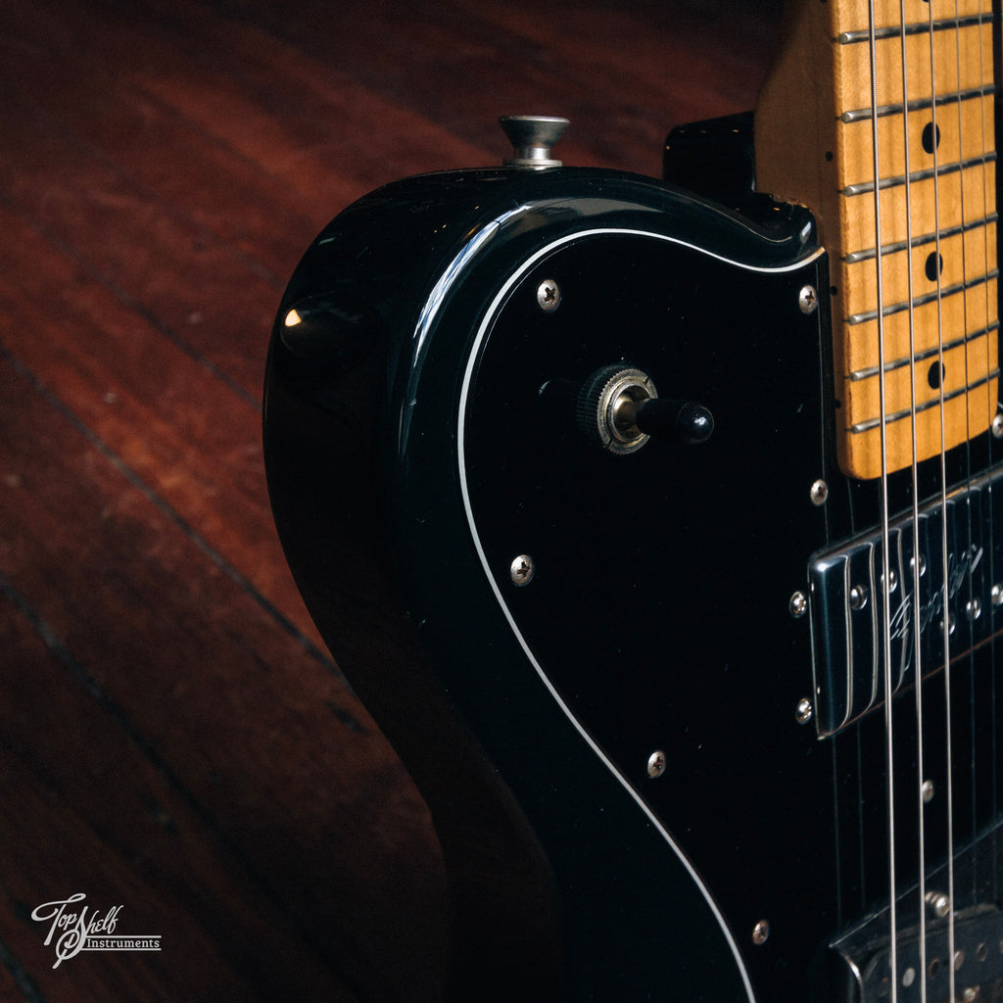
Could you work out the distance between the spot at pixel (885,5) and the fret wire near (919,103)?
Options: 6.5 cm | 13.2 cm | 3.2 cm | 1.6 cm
3.2 cm
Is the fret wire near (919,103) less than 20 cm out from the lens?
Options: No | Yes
No
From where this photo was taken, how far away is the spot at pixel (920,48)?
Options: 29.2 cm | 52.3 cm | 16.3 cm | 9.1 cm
52.3 cm
